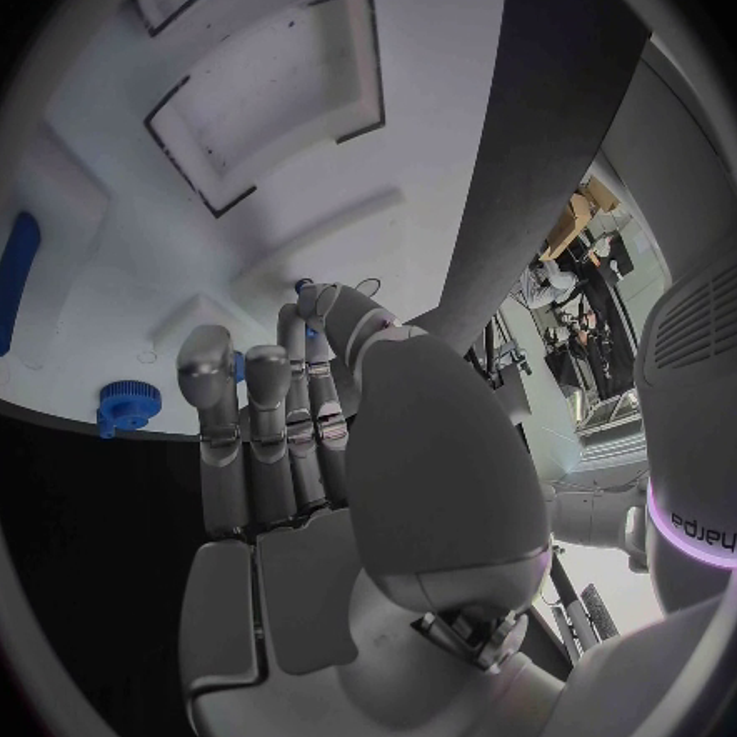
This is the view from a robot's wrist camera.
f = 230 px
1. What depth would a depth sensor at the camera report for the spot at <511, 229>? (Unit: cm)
18.3
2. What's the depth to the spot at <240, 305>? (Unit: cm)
13.0
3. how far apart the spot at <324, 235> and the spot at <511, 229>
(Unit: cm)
19.0
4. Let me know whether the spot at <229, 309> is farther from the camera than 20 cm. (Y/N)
N
